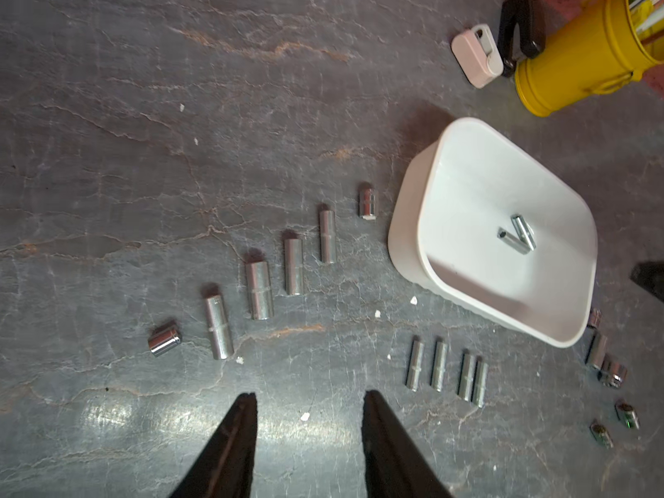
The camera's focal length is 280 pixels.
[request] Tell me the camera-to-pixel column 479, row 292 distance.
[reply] 14.0 in.
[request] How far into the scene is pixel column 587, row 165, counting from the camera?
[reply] 18.8 in.
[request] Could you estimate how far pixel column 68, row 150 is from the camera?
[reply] 7.7 in.
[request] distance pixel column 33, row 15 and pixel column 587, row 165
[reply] 27.2 in.
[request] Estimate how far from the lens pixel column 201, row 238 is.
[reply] 9.1 in.
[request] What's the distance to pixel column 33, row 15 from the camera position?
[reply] 7.5 in.
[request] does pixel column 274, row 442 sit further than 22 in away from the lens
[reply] No.
